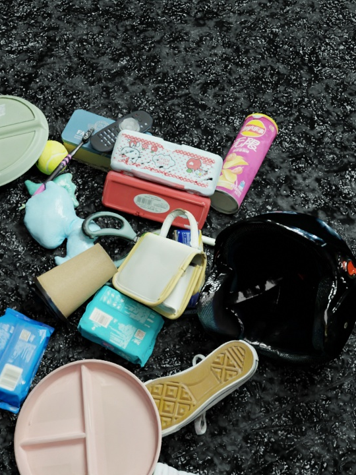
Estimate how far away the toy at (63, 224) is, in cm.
110.5
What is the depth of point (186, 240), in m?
1.046
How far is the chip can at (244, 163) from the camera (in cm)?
118.9
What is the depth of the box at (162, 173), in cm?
111.7
